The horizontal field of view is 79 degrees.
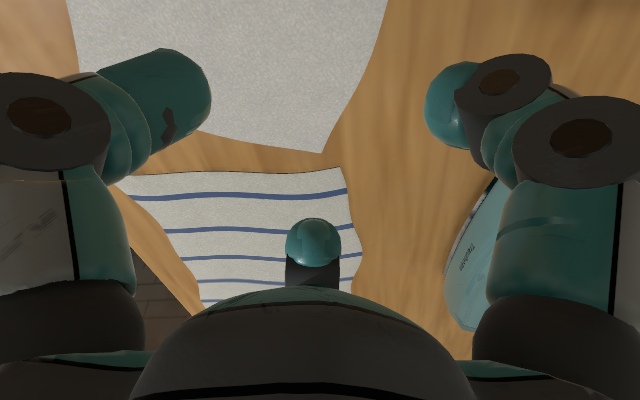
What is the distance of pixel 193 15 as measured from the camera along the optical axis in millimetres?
256

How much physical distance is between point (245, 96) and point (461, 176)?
212 mm

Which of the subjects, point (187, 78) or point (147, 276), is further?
point (147, 276)

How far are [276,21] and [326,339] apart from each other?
0.263 metres

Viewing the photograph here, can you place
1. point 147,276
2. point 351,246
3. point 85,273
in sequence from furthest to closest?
1. point 147,276
2. point 351,246
3. point 85,273

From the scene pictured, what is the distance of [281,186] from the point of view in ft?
1.246

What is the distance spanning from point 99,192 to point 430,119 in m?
0.080

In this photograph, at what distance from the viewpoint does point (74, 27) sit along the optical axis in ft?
0.859

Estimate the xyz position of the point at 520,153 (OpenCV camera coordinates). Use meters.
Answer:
(0.039, -0.009, 0.075)

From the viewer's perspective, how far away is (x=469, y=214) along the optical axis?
15.71 inches

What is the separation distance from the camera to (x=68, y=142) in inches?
2.70

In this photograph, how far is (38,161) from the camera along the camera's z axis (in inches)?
2.51

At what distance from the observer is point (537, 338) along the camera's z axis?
0.181 feet

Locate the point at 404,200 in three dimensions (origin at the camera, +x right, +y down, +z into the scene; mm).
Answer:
(86, 1, 395)

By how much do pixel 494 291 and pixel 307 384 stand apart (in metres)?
0.050

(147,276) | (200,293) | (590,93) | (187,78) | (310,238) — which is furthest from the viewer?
(147,276)

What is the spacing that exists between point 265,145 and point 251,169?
3.4 centimetres

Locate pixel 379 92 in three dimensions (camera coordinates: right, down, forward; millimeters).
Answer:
(46, -83, 298)

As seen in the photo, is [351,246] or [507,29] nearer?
[507,29]

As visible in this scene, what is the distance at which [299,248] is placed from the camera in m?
0.148

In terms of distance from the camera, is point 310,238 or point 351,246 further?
point 351,246

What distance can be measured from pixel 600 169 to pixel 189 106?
0.288 feet

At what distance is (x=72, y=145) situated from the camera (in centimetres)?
6.9
